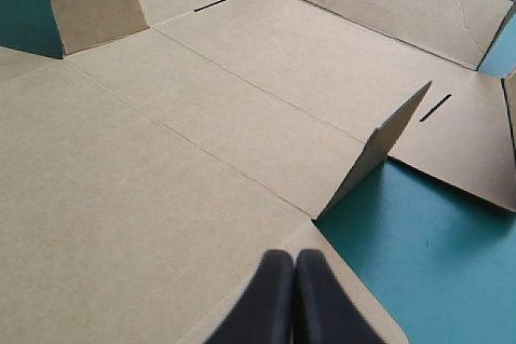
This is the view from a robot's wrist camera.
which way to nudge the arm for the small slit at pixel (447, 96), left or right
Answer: right
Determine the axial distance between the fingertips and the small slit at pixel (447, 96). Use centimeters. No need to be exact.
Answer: 37 cm
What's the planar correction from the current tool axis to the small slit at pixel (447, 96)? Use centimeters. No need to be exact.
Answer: right: 14 cm, then down: 6 cm
